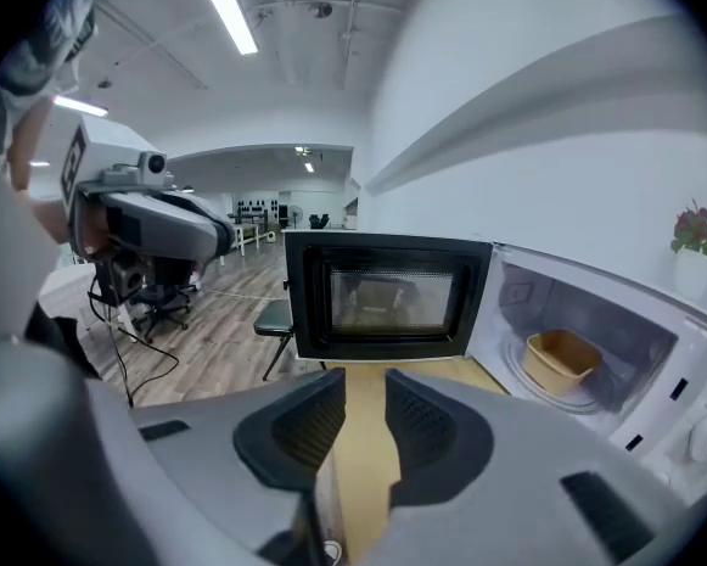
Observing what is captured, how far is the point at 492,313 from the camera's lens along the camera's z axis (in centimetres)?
29.8

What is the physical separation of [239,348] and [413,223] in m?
1.706

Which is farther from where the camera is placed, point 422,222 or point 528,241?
point 422,222

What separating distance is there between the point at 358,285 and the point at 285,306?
1.009 meters

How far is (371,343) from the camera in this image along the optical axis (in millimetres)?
332

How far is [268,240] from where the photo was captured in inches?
182.96

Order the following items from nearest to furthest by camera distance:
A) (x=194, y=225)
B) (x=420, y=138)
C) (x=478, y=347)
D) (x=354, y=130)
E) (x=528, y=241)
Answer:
(x=194, y=225) < (x=478, y=347) < (x=528, y=241) < (x=420, y=138) < (x=354, y=130)

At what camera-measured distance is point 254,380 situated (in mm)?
1067

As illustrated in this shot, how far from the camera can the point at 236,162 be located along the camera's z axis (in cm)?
400.5

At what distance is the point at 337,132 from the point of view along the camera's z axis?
238.4cm

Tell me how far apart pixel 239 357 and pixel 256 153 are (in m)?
5.113

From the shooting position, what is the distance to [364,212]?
9.087 feet

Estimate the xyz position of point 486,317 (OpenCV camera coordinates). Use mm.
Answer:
(253, 66, 301)

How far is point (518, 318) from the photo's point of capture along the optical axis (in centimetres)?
34.2

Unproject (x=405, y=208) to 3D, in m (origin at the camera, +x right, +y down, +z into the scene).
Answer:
(0.440, -0.631, 1.456)

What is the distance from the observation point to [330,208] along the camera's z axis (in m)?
4.711

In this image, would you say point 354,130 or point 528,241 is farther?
point 354,130

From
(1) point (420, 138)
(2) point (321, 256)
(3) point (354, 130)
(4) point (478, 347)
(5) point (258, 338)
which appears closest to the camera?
(2) point (321, 256)

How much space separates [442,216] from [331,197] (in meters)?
4.257

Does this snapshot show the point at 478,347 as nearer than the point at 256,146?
Yes

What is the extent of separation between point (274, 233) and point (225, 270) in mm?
1777

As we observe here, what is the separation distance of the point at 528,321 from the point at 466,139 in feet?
2.788

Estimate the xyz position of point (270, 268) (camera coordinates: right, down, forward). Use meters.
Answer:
(-1.599, -0.279, 3.395)
